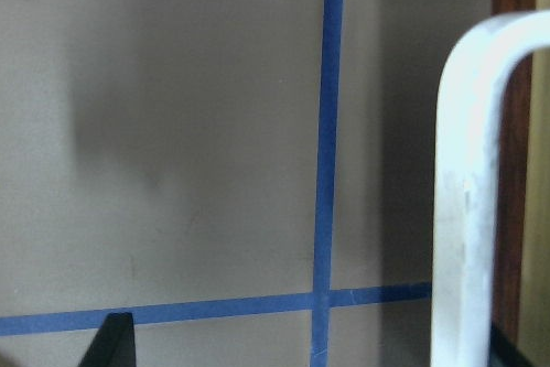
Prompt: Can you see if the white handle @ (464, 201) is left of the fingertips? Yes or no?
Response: no

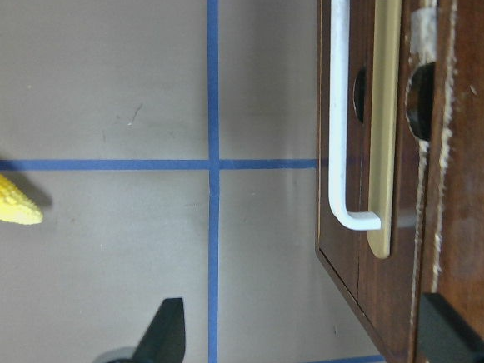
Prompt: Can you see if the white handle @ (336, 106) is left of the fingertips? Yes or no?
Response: no

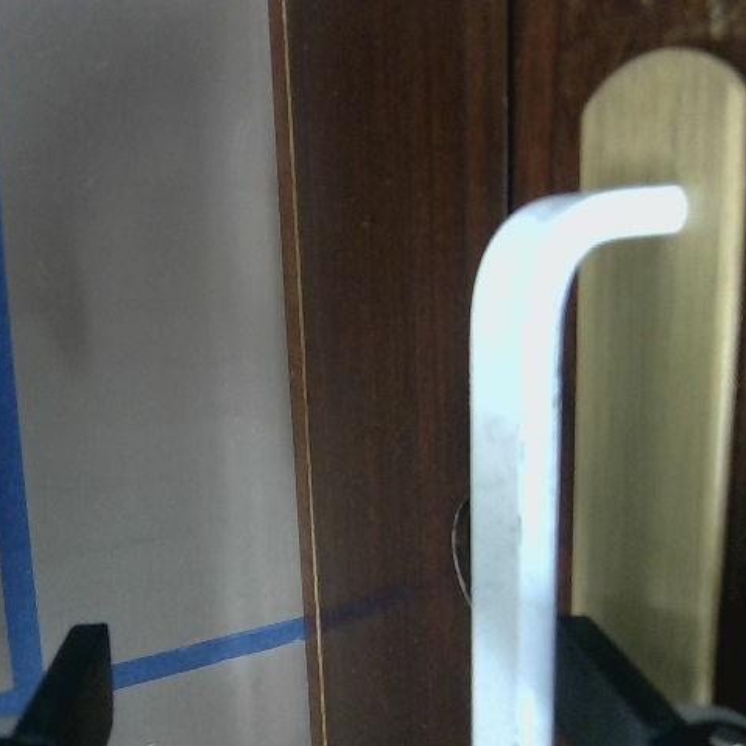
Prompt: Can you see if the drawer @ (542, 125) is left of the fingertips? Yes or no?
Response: no

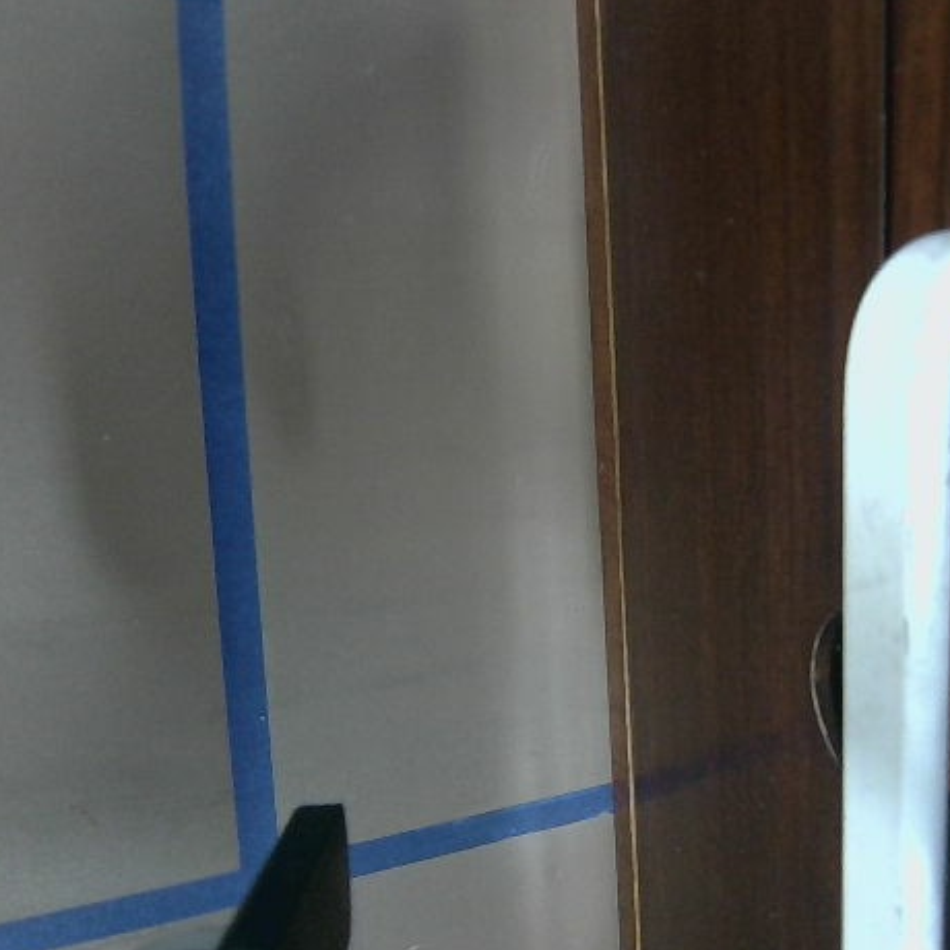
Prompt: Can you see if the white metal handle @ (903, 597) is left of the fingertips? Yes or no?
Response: no

